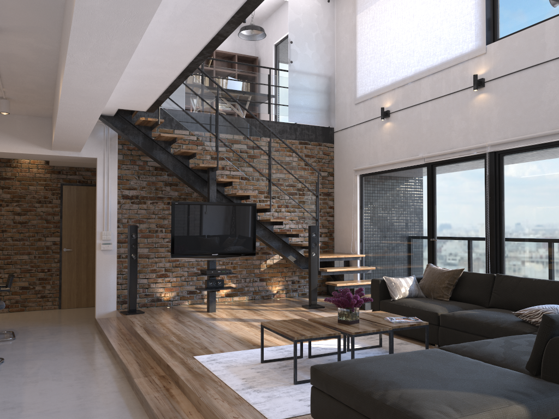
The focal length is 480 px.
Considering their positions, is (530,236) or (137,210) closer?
(530,236)

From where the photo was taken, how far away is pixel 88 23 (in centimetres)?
250

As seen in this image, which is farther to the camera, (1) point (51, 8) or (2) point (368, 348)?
(2) point (368, 348)

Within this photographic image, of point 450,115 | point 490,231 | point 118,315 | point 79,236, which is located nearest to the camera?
point 490,231

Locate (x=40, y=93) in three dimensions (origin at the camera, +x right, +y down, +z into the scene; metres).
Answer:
(-2.66, -1.38, 5.37)

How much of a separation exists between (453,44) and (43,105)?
5148 mm

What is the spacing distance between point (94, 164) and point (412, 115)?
16.7 ft

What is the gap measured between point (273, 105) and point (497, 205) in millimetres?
4087

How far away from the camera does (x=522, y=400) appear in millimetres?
2298

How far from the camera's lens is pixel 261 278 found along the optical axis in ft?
25.9

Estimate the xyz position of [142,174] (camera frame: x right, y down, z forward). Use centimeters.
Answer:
(-200, -63, 709)

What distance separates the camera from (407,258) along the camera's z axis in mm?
6940

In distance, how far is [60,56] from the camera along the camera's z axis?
13.0 ft

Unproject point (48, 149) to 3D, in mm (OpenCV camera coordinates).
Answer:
(-3127, -909, 6547)

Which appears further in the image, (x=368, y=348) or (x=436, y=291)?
(x=436, y=291)

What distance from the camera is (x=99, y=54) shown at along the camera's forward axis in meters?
2.95

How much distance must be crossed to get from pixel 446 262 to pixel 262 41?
24.4 ft

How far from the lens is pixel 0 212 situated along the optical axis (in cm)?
781

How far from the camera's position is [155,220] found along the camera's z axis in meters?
7.16

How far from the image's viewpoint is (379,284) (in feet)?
17.9

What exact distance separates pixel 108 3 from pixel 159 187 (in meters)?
5.05

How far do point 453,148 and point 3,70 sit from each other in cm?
507

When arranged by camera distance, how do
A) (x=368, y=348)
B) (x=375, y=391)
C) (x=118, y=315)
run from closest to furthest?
(x=375, y=391) < (x=368, y=348) < (x=118, y=315)
